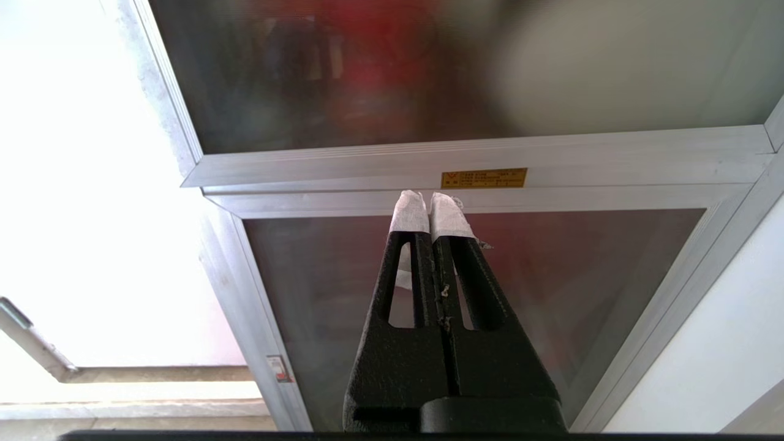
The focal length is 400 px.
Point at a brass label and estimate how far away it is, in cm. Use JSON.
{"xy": [484, 178], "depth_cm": 42.2}
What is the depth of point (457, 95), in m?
0.369
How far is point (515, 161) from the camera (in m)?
0.410
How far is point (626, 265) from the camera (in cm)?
51.8
